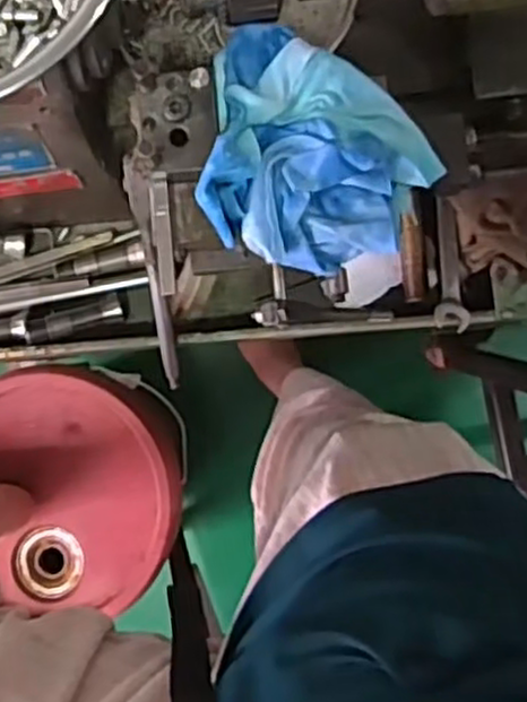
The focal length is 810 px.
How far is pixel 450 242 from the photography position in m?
0.616

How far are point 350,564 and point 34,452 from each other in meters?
0.578

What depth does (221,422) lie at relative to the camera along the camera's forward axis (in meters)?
1.315

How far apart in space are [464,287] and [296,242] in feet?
0.860

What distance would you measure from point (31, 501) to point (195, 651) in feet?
1.547

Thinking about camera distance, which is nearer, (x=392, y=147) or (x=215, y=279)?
(x=392, y=147)

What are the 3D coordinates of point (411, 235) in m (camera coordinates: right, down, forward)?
(0.109, -0.089, 0.621)

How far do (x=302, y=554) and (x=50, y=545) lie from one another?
0.547 m

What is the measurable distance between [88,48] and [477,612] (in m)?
0.332

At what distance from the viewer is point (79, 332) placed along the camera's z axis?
0.606 metres

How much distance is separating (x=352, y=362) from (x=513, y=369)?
0.257m

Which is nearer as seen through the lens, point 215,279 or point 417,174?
point 417,174

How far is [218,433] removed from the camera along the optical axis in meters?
1.317

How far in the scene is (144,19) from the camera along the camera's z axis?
0.458 metres

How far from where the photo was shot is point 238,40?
0.402 metres

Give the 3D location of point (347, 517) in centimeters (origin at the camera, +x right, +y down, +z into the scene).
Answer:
(4.9, 9.9, 50.9)

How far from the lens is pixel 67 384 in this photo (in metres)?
0.949

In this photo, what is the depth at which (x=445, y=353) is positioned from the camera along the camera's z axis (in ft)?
4.186

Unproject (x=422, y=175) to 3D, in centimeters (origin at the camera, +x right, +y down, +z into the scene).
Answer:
(7.8, -8.9, 41.1)

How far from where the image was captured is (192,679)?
50.1 centimetres
